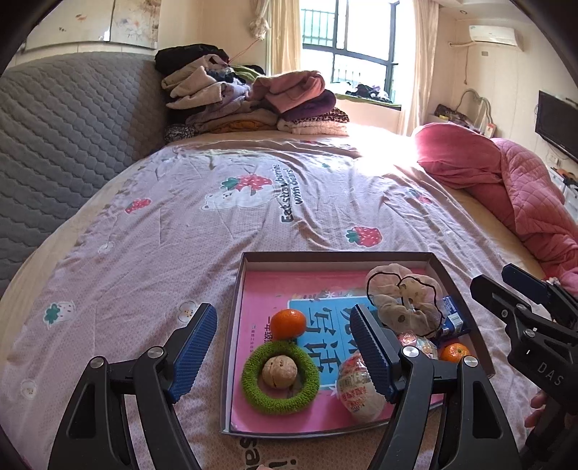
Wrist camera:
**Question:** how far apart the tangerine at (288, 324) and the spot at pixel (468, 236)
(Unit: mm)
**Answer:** 480 mm.

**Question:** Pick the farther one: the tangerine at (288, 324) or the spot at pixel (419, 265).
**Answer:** The spot at pixel (419, 265).

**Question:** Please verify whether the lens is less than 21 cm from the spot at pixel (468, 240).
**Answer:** No.

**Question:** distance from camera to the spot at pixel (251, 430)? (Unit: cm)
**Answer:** 14.8 cm.

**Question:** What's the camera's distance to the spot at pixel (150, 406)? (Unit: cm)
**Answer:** 4.5 cm.

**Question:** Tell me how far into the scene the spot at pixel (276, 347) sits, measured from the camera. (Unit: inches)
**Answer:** 8.0 in.

